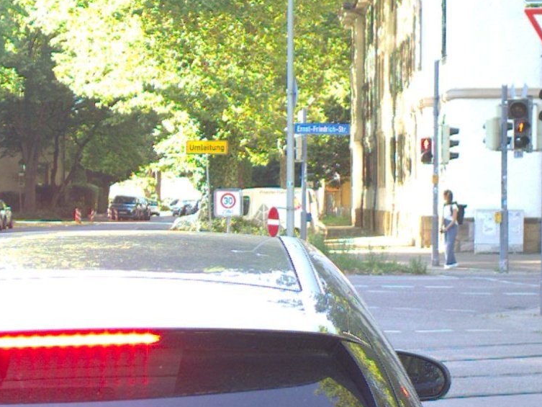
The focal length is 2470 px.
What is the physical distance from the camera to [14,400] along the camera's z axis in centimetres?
401

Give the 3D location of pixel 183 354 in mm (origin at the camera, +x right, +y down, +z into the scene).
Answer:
(-142, 242, 3977)

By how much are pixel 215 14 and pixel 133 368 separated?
59229 millimetres

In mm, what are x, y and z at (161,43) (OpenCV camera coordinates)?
(-3351, -4857, 75620)

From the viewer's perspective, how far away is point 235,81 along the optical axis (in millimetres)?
62940

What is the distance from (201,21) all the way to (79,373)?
5931 centimetres

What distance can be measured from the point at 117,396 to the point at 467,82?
2276 inches

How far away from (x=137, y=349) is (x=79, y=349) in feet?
0.31

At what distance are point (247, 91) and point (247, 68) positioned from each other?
6.60ft

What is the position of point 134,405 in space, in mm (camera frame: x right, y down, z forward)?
(-222, 328, 4020)

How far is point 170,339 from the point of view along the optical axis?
4163 millimetres

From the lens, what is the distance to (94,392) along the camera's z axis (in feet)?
13.4

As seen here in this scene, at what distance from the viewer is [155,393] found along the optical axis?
13.6 ft

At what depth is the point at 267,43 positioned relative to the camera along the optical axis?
2648 inches

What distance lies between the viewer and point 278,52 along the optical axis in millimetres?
65083

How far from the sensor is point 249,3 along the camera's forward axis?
205 feet

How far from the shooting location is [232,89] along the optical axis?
62764 mm
